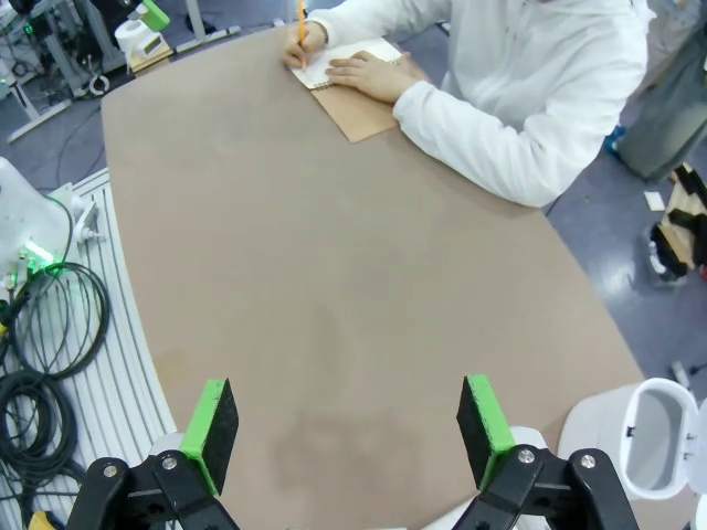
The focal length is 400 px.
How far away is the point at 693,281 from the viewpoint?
157.2 cm

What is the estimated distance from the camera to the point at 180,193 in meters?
0.558

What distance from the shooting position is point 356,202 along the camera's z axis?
562 millimetres

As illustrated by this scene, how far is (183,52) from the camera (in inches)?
81.60

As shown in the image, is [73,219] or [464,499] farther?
[73,219]

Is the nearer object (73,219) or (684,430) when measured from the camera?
(684,430)

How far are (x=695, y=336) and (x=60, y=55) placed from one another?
361.6 centimetres

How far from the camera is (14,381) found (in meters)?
0.527

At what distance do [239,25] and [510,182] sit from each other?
2.405 meters

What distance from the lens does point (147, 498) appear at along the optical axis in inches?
3.17

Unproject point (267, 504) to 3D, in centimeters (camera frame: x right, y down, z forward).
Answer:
(-9.9, 26.5, 40.3)

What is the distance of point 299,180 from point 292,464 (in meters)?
0.386

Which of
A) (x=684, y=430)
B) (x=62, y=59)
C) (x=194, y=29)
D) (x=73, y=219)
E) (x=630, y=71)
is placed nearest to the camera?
(x=684, y=430)

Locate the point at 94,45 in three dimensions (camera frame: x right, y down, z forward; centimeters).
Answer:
(-146.8, -129.5, 166.4)

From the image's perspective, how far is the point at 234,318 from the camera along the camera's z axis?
489mm

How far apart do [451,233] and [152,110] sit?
564 mm

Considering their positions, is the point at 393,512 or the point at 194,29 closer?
the point at 393,512

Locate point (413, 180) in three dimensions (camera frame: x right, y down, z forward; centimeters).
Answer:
(9.0, -13.9, 58.2)

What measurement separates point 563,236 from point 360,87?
137.4 cm

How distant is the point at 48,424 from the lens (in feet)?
1.724

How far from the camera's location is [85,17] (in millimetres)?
1484

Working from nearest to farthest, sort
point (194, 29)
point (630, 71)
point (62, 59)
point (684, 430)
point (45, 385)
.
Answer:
1. point (684, 430)
2. point (630, 71)
3. point (45, 385)
4. point (62, 59)
5. point (194, 29)

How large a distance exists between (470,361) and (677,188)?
225.1cm
